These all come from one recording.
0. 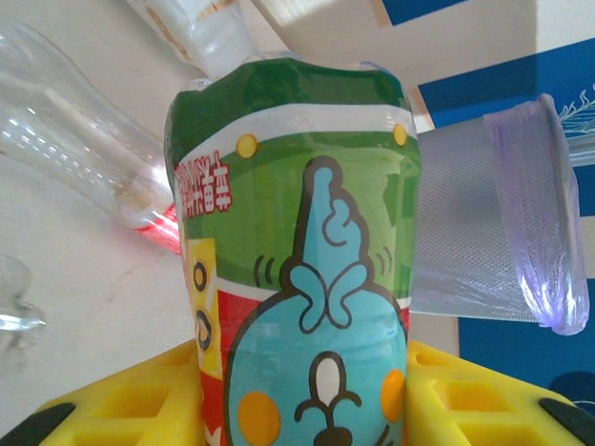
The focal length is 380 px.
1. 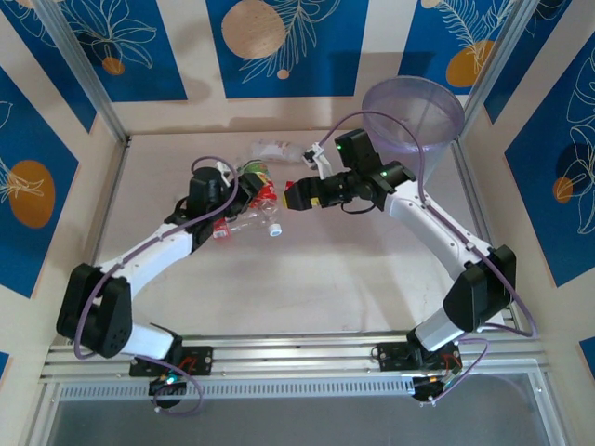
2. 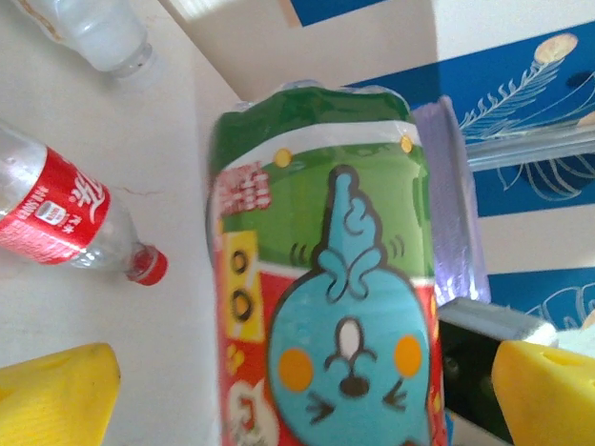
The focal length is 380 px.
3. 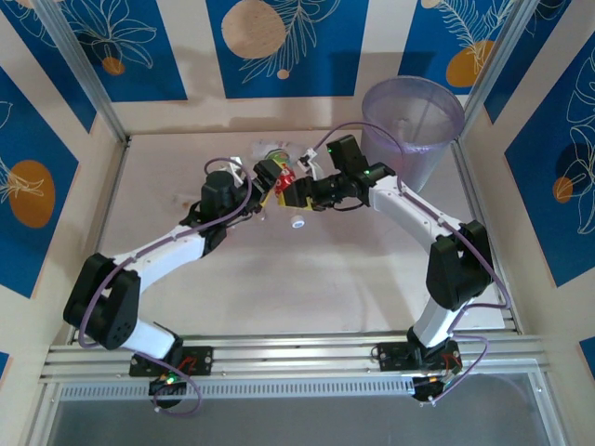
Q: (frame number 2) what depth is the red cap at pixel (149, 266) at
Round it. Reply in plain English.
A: Along the camera's viewing axis, the red cap at pixel (149, 266) is 0.29 m out.
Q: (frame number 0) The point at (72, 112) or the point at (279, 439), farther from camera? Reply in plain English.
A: Comparing the point at (279, 439) and the point at (72, 112), the more distant object is the point at (72, 112).
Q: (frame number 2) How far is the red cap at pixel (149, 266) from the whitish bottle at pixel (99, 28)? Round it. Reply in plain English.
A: The distance from the red cap at pixel (149, 266) to the whitish bottle at pixel (99, 28) is 0.17 m.
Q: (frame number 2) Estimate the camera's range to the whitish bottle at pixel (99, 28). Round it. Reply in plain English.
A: From the lens, the whitish bottle at pixel (99, 28) is about 0.26 m away.
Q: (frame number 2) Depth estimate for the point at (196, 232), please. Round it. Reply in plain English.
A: The point at (196, 232) has a depth from the camera of 0.42 m.
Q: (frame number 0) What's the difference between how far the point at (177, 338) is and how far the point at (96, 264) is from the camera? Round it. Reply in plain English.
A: How much farther the point at (177, 338) is than the point at (96, 264) from the camera: 0.05 m.
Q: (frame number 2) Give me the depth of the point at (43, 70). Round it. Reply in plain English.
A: The point at (43, 70) lies at roughly 0.27 m from the camera.
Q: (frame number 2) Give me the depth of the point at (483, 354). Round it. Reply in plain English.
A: The camera sees the point at (483, 354) at a depth of 0.13 m.
